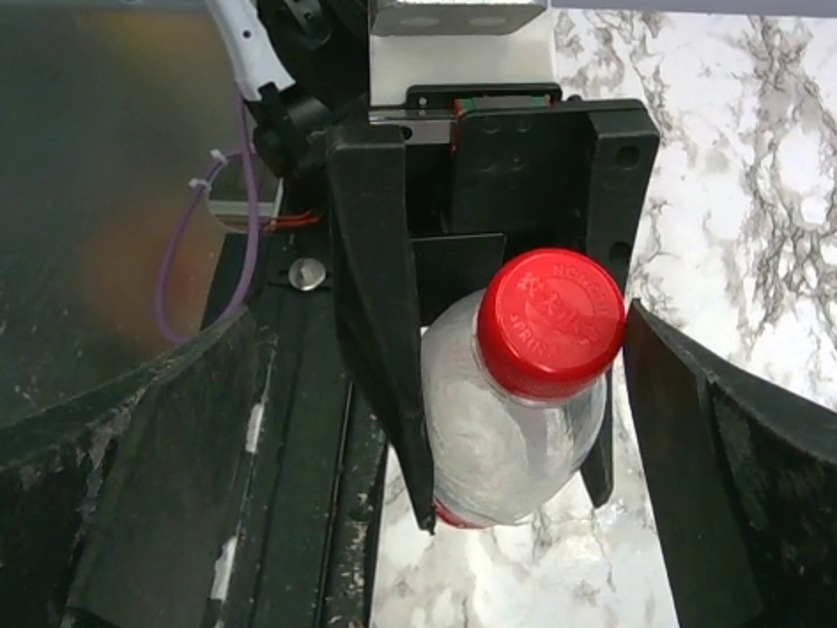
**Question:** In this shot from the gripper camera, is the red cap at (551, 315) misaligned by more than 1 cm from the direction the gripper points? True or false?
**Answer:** true

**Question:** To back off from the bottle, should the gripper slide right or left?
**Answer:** left

